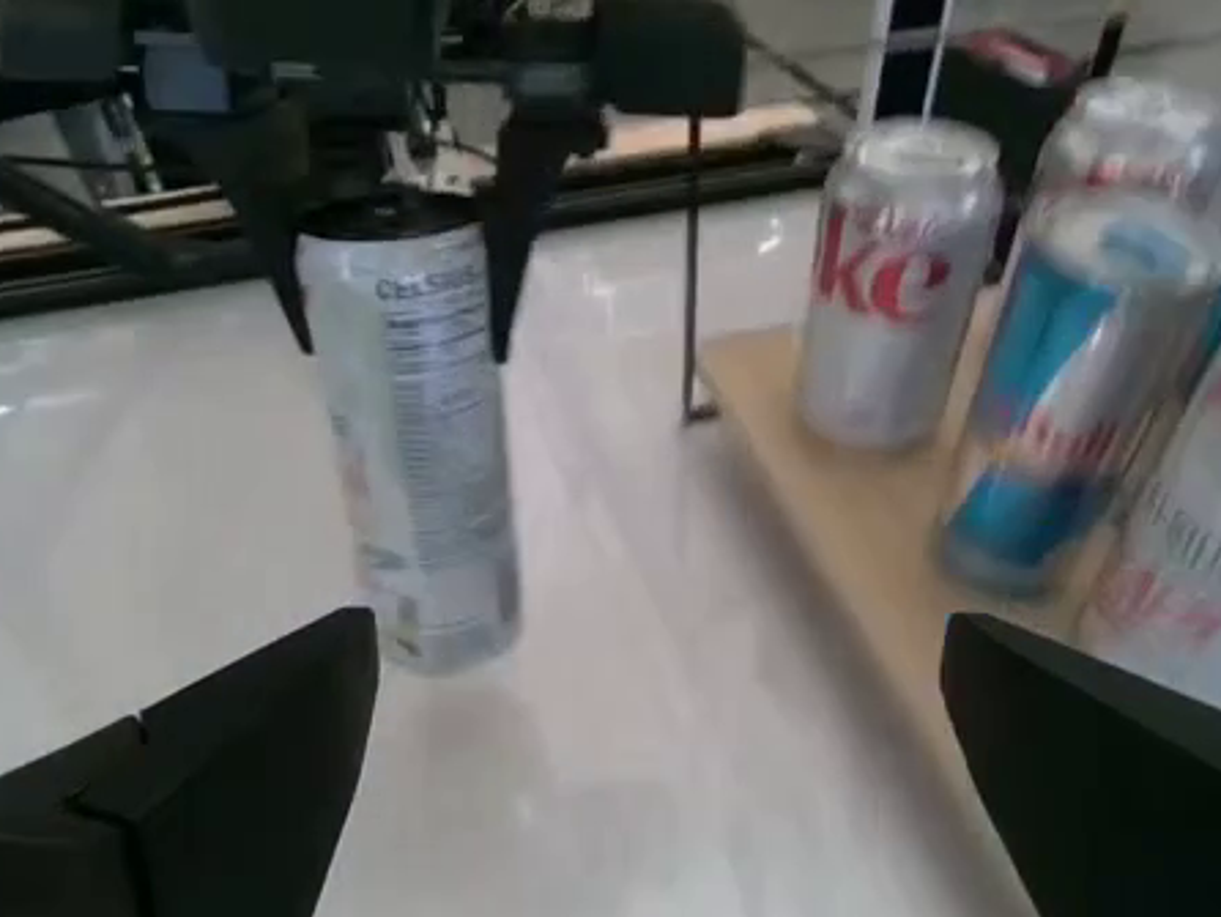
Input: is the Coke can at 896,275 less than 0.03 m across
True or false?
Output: False.
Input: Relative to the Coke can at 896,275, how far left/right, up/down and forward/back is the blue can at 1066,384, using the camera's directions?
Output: Right: 0.027 m, down: 0.048 m and back: 0.065 m.
